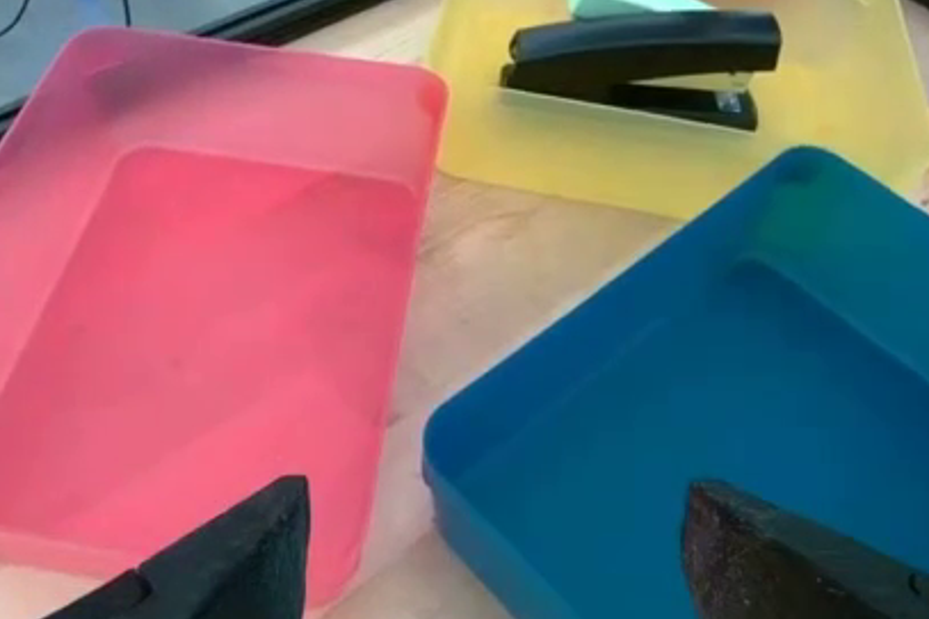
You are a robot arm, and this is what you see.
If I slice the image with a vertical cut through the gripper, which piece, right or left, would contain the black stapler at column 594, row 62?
Right

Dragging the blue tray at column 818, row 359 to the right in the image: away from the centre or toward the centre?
Away from the centre

